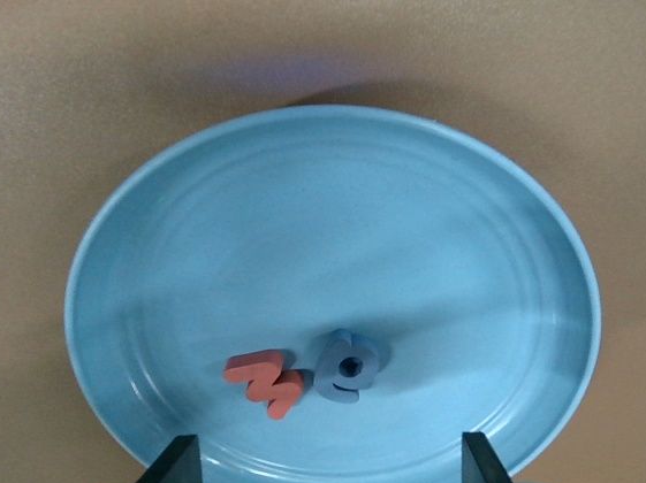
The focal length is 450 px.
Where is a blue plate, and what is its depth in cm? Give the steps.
Pixel: (153, 230)
Opposite edges: (65, 316), (600, 316)
Size in pixels = 600 − 65 = 535 px
Physical size ≈ 18.7 cm
Depth = focal length × physical size ÷ size in pixels = 450 × 18.7 ÷ 535 = 15.7 cm
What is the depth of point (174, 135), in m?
0.149
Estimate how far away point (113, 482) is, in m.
0.239
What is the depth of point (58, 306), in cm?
18.2
